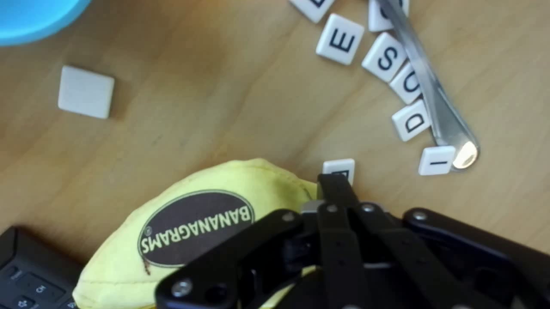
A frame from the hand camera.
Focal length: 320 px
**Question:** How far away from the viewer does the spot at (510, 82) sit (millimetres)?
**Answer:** 187 millimetres

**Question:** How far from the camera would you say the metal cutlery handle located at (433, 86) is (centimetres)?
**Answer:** 16.7 centimetres

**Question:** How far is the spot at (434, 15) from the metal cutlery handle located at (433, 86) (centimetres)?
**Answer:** 3.5 centimetres

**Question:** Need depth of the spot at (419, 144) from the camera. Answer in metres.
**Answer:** 0.191 metres

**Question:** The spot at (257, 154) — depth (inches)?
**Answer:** 6.6 inches

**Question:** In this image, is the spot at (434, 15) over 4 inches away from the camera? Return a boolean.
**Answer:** true

